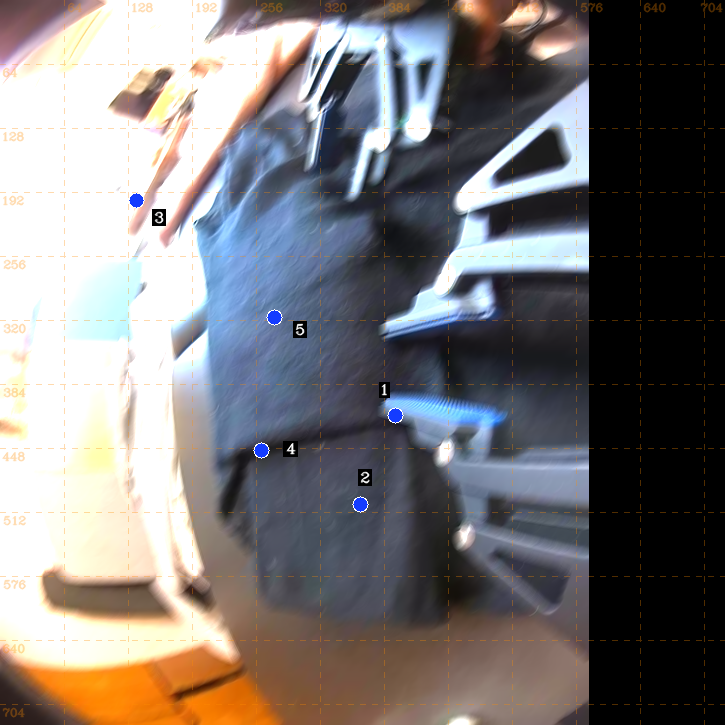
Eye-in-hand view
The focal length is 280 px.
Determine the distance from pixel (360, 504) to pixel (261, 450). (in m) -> 0.07
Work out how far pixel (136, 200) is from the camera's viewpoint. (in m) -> 1.08
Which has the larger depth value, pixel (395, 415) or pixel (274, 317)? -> pixel (274, 317)
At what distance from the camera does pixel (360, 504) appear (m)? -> 0.12
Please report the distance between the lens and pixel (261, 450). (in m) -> 0.17
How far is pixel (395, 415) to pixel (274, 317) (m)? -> 0.09
